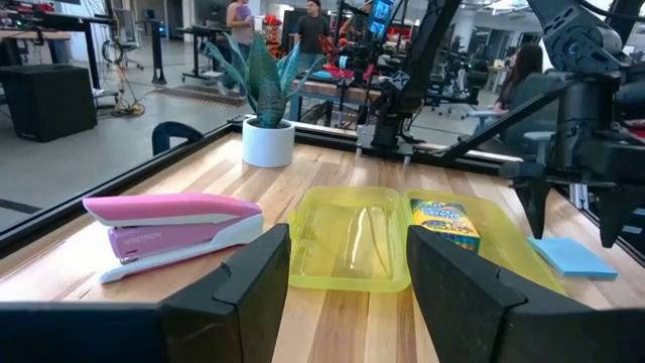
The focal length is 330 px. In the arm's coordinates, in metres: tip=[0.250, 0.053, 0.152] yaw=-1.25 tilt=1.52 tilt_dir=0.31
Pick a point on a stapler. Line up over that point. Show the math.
Stapler: pixel (168, 227)
Spot straight below the gripper: below the image
Offset right in the image ≈ -0.152 m
Offset up in the image ≈ 0.183 m
Image right, in the arm's axes = (cos(yaw), sin(yaw)) = (cos(-1.25), sin(-1.25)) = (0.315, -0.949)
Image up, in the arm's axes = (-sin(yaw), cos(yaw)) = (0.949, 0.315)
Move = offset right * image right + offset up * image up = -0.152 * (0.315, -0.949) + 0.183 * (0.949, 0.315) = (0.126, 0.202) m
Target = tip + move = (0.250, 0.053) + (0.126, 0.202) = (0.376, 0.255) m
Length of the move = sqrt(0.126^2 + 0.202^2) = 0.238 m
Lined up already (within 0.02 m)? 0.238 >= 0.02, so no
